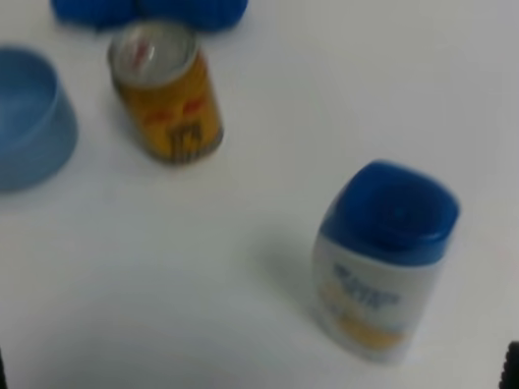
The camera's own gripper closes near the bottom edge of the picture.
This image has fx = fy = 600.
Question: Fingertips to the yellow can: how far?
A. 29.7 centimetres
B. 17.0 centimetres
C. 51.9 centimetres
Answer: A

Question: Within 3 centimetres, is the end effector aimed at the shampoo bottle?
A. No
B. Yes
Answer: A

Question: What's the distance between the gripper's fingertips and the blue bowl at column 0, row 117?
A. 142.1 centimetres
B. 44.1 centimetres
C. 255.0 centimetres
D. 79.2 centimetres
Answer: B

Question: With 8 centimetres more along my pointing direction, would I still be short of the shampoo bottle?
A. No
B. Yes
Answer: B

